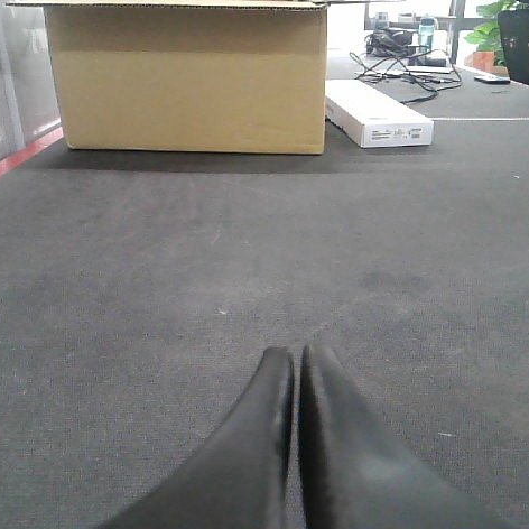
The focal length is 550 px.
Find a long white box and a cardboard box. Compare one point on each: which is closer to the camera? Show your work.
Long white box: at (378, 122), depth ≈ 102.4 cm
Cardboard box: at (176, 75), depth ≈ 91.8 cm
Compare the depths: 91.8 < 102.4
Closer: cardboard box
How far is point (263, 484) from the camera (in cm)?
6.9
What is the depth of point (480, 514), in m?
0.063
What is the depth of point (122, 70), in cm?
91.6
